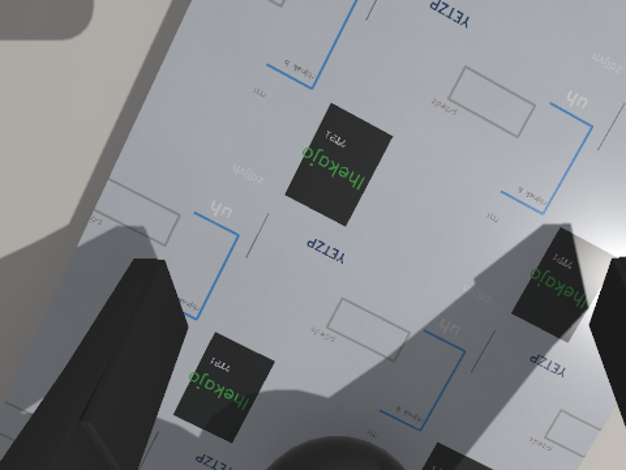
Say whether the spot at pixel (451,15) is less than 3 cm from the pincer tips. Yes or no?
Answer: no
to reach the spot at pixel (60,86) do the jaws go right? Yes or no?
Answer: no
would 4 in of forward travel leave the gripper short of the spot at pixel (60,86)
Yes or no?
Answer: no
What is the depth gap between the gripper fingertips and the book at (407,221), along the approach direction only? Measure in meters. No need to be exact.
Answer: 0.02
